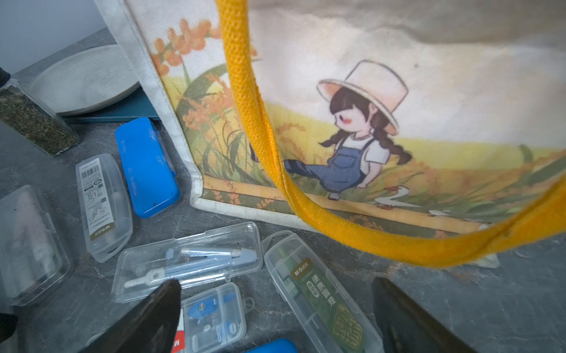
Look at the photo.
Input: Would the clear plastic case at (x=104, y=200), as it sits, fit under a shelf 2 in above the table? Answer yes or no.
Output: Yes.
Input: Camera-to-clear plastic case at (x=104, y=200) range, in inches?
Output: 9 in.
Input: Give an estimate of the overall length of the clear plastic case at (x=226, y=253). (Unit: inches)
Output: 6 in.
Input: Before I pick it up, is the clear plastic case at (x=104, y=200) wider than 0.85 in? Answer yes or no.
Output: Yes.
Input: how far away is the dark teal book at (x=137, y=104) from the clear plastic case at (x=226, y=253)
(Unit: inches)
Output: 12 in.
